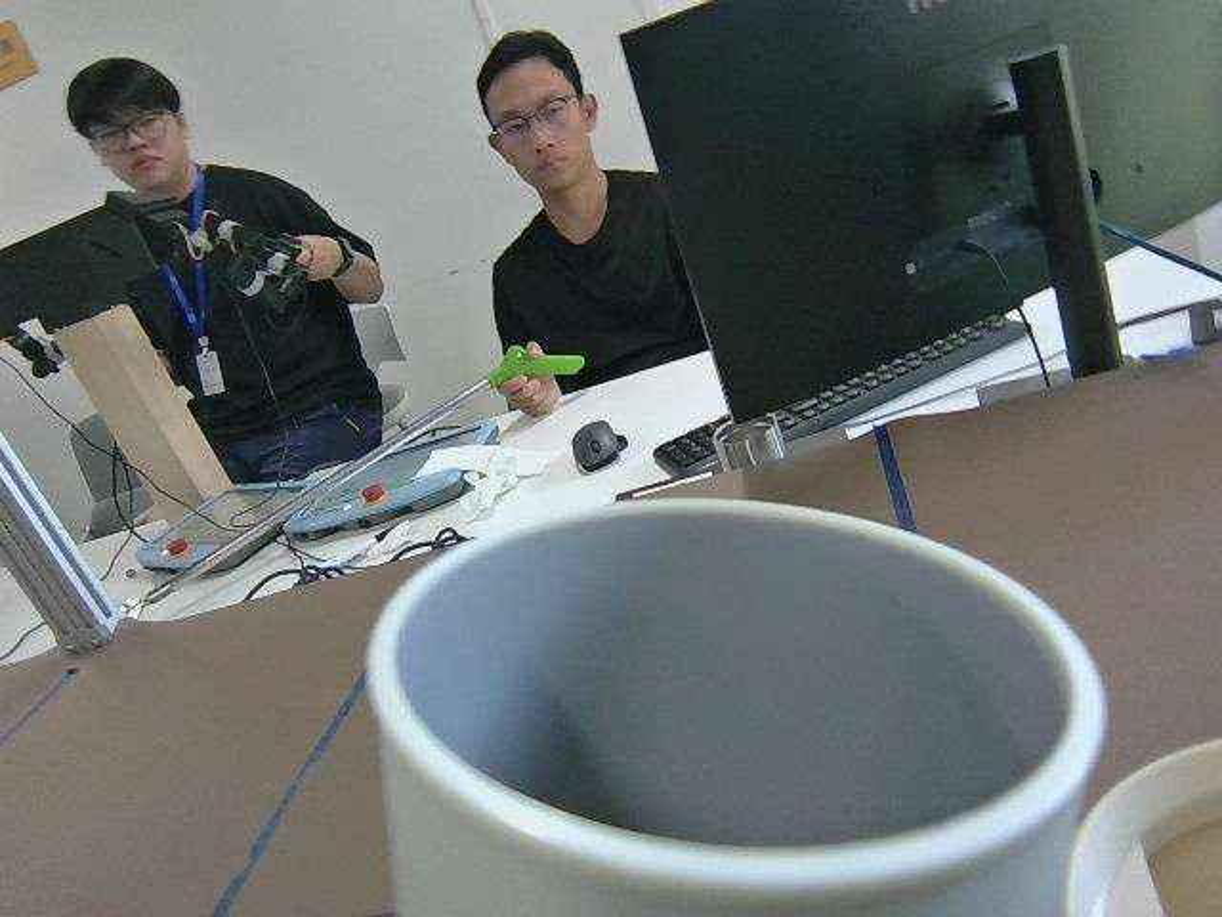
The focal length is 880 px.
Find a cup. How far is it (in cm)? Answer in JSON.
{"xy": [655, 707], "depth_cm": 14.6}
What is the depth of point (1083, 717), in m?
0.107
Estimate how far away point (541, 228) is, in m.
1.608
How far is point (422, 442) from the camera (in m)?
1.370
